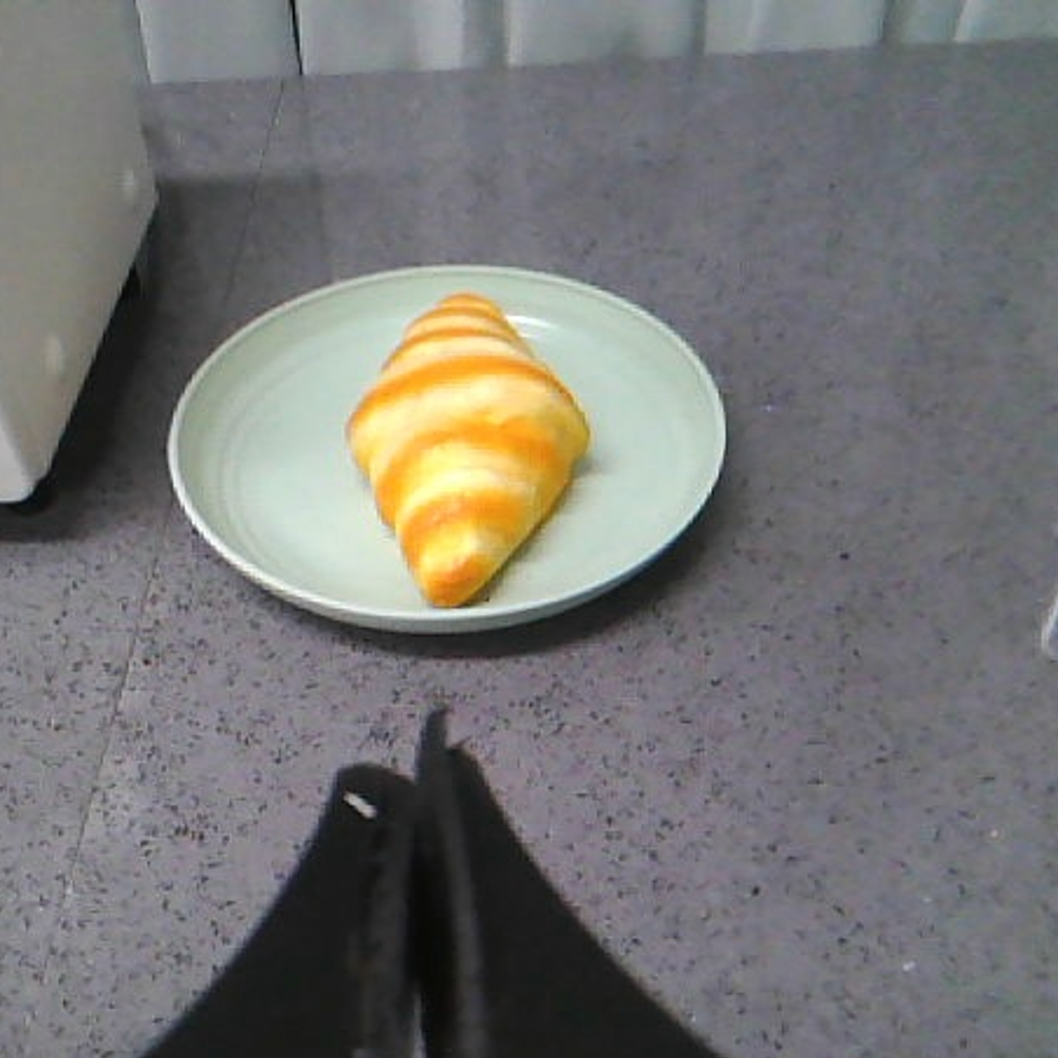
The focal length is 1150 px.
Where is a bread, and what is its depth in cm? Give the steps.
Location: (466, 431)
Edges: (379, 513), (549, 369)
Span in the image = sqrt((549 - 379)**2 + (513 - 369)**2) = 223 px
Actual span ~ 7.5 cm
Distance from the camera = focal length * actual span / span in the image = 1150 * 7.5 / 223 = 38.7 cm
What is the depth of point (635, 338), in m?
0.445
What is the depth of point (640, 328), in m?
0.445
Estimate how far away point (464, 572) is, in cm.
36.2
